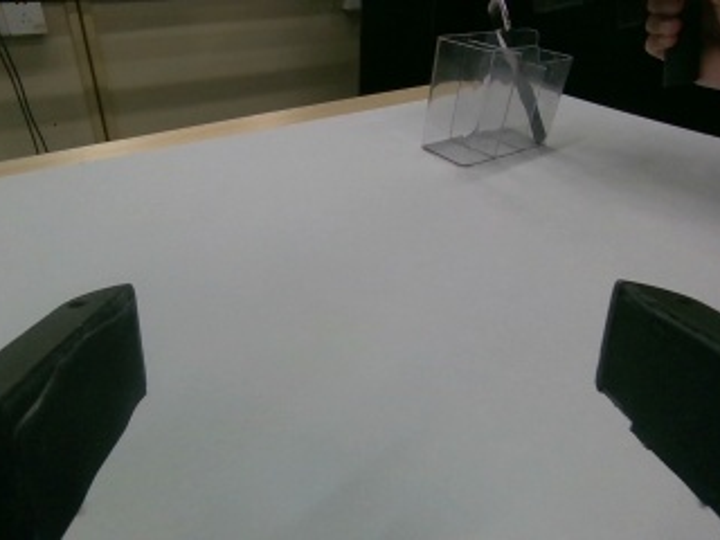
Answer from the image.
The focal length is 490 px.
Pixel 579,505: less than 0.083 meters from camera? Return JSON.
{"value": false}
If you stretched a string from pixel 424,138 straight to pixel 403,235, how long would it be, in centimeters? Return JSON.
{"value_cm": 16.7}
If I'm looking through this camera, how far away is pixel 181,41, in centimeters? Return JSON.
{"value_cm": 141.7}
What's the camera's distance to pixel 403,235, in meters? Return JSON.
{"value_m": 0.343}
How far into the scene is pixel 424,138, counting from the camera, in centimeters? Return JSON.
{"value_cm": 47.2}
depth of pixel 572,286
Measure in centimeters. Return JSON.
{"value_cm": 31.1}
